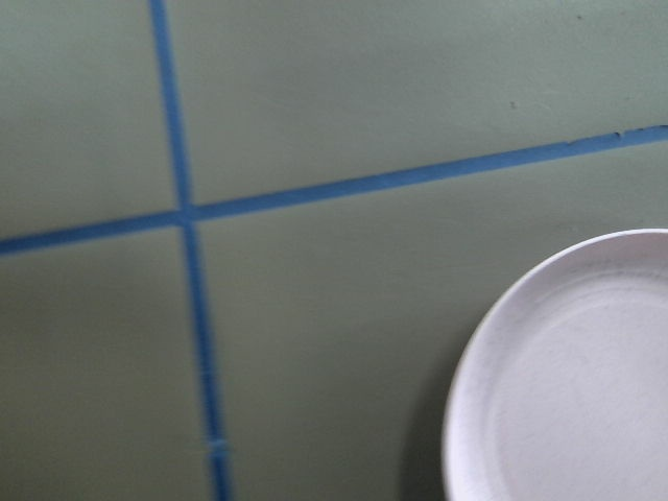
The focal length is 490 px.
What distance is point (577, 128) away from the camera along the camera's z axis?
300 millimetres

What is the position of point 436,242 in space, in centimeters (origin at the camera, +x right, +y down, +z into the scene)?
(6.2, -0.6, 29.3)

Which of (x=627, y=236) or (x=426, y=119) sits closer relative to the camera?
(x=627, y=236)

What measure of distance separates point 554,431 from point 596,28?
0.249 m

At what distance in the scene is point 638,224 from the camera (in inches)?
11.61

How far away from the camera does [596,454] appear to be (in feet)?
0.898

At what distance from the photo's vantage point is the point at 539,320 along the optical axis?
0.279 m

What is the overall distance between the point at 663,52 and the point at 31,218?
40.6cm

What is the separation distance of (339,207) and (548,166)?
0.429ft

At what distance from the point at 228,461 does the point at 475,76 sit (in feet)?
0.904

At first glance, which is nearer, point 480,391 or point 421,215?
point 480,391

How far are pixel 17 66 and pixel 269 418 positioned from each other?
268mm

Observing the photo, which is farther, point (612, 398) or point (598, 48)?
point (598, 48)

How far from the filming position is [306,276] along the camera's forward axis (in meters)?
0.291

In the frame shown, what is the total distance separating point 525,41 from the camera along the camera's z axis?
1.001 feet

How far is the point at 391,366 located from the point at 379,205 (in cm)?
9.7

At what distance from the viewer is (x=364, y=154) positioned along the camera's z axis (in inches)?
11.74

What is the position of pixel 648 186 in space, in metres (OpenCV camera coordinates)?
(0.193, -0.041, 0.297)

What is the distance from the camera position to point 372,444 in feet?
0.923

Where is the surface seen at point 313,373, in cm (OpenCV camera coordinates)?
(-1.2, 7.0, 28.5)

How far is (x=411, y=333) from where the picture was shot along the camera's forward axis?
0.944ft
